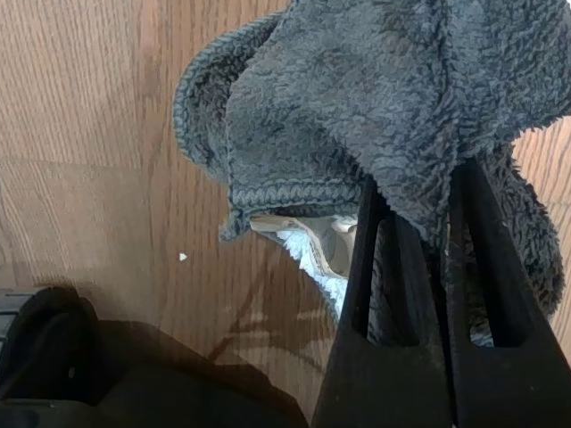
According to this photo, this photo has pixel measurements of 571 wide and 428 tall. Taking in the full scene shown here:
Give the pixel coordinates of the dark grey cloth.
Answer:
(410, 44)

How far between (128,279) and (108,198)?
8.4 centimetres

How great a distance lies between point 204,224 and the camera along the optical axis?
532 millimetres

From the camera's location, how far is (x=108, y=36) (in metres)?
0.469

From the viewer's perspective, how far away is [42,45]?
0.481 meters

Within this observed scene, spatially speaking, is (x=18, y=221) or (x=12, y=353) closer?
(x=12, y=353)

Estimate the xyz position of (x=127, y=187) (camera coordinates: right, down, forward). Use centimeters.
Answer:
(-13.7, -2.5, 52.8)

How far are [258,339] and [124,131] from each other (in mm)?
234

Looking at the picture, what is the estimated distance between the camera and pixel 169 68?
0.473 metres

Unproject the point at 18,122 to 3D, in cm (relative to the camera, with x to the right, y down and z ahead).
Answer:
(-22.2, -7.8, 51.5)

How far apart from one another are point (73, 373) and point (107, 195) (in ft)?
0.518

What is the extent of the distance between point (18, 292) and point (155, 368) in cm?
13.3

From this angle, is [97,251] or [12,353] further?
[97,251]

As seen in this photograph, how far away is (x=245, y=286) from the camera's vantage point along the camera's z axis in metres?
0.557

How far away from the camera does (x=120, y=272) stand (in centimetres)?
57.0

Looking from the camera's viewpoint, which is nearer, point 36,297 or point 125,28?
point 125,28

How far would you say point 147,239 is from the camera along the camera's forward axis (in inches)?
21.61

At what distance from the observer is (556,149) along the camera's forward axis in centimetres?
45.2
